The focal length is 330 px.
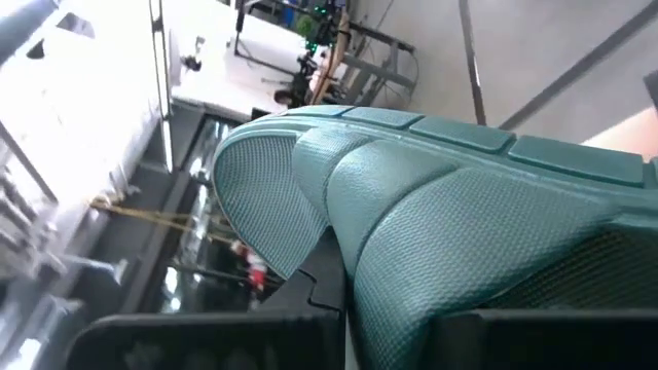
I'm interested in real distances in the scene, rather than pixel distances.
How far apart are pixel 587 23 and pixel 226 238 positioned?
447.2 cm

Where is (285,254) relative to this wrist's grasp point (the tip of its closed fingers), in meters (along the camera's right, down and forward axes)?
(-0.028, 0.011, 0.026)

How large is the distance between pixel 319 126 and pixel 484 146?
0.055m

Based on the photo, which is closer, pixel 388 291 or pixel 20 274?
pixel 388 291

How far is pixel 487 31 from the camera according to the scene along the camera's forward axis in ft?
7.792

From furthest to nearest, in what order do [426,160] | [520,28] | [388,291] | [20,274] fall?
[20,274] > [520,28] > [426,160] > [388,291]

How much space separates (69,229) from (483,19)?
167.93 inches

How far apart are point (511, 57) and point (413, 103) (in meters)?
1.209

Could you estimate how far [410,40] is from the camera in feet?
12.159

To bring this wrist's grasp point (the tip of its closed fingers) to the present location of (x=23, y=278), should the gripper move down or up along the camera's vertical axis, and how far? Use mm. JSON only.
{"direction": "down", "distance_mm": 774}

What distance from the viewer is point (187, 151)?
5.127m

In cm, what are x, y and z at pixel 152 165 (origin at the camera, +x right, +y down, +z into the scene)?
(-252.1, -22.6, 480.5)

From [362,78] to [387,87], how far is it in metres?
0.531

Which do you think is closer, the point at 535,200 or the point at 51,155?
the point at 535,200

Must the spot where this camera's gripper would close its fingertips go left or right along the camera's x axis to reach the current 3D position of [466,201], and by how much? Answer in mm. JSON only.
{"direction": "right", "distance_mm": 19}

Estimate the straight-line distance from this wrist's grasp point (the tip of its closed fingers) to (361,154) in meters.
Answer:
0.028

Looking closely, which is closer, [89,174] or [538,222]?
[538,222]

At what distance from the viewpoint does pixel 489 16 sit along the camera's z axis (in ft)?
7.848

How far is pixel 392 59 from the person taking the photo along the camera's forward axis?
3.494 metres

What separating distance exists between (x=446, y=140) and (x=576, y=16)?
216.2cm

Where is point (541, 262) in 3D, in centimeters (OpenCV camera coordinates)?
(4.0, 1.5, 6.2)

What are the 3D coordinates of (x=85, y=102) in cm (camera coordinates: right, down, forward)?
(-241.1, -79.1, 330.7)

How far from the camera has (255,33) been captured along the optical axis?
13.798ft

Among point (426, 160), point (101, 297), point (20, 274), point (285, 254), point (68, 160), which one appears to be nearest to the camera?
point (426, 160)

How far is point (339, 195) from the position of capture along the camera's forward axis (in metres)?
0.095

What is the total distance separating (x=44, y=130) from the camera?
9.517 feet

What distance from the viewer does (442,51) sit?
2949 millimetres
